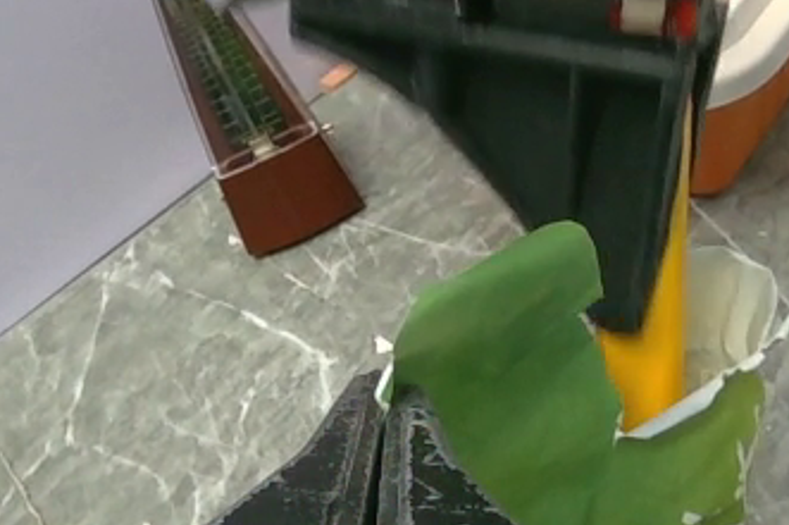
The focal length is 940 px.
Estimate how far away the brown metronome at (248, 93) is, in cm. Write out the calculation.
Physical size ≈ 6.9 cm
Endpoints: (195, 120), (285, 76)
Size in pixels = √((285 − 195)² + (120 − 76)²) = 100 px
Distance = focal length × physical size ÷ size in pixels = 940 × 6.9 ÷ 100 = 64.9 cm
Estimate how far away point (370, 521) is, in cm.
9.2
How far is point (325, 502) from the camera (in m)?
0.09
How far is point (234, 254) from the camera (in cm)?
70.5
